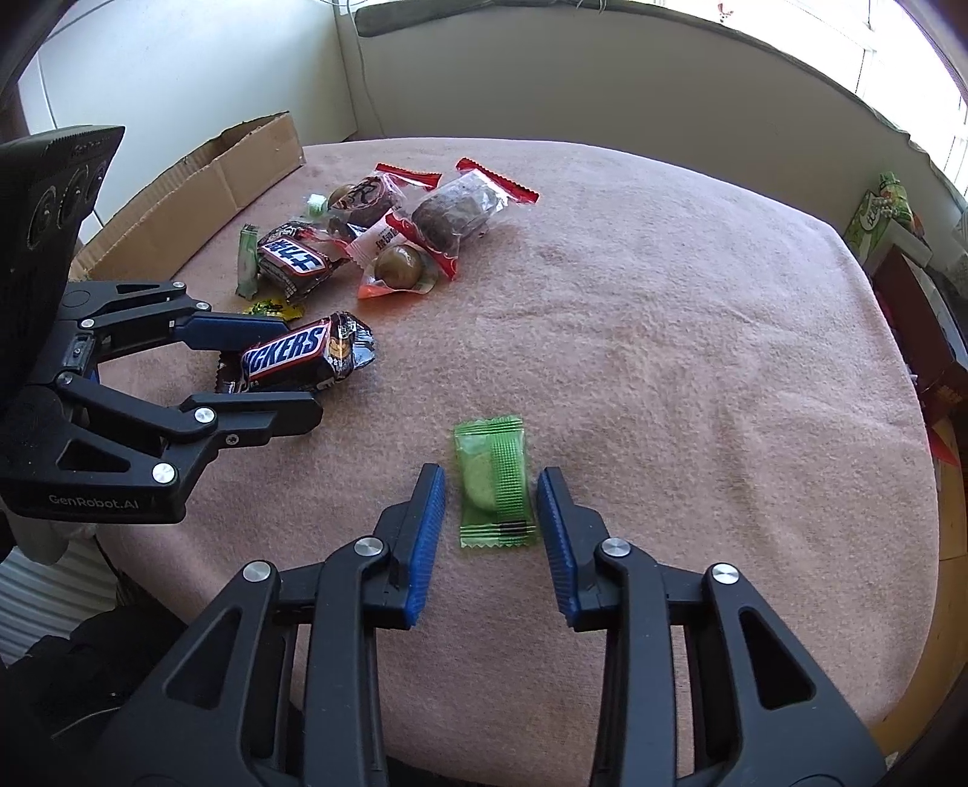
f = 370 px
For a narrow frame that holds only half the photo, left or right, which half should go in so the part of the pink cloth at (687, 342) is included?
Answer: right
In a per-half count of items, which half's total, right or left, does the pink cloth at (687, 342) add to?
Answer: right
